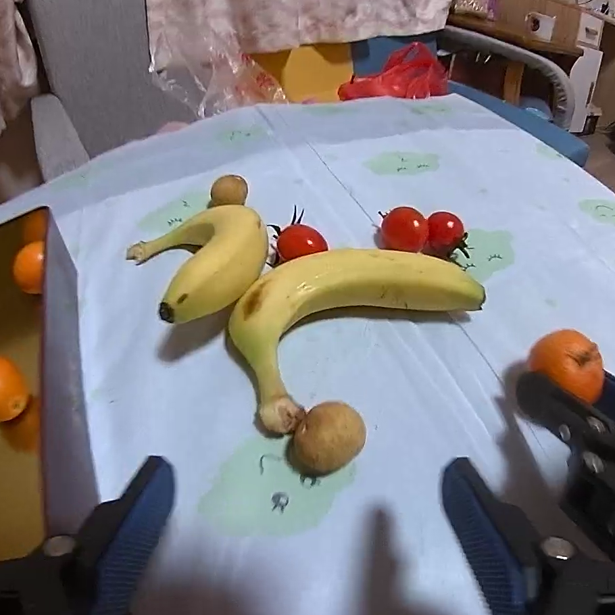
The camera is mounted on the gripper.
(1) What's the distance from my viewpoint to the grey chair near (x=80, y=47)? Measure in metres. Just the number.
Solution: 0.608
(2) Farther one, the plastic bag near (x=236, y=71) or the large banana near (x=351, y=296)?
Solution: plastic bag
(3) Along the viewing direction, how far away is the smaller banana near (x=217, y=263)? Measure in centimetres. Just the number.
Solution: 18.3
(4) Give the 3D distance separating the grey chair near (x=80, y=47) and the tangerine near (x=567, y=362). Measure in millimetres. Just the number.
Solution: 988
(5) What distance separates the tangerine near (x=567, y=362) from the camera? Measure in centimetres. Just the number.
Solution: 15.3
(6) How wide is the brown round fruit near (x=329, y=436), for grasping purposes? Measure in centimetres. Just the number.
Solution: 3.3
